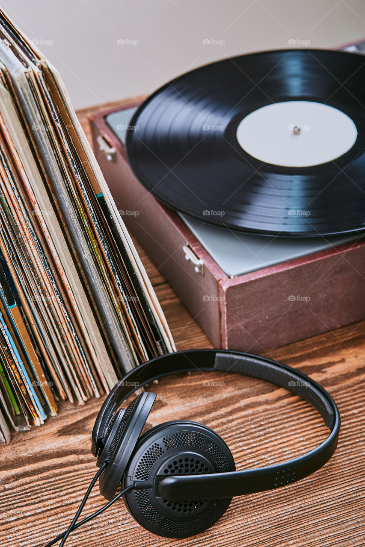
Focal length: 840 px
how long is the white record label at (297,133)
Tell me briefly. Probably 10 cm.
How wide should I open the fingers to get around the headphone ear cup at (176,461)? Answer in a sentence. I'd say 7 cm.
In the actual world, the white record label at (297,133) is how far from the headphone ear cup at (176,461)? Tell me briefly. About 32 cm.
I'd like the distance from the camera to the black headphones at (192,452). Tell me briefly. Approximately 52 cm.
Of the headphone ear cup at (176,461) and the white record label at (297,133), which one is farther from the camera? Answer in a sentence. The white record label is farther.
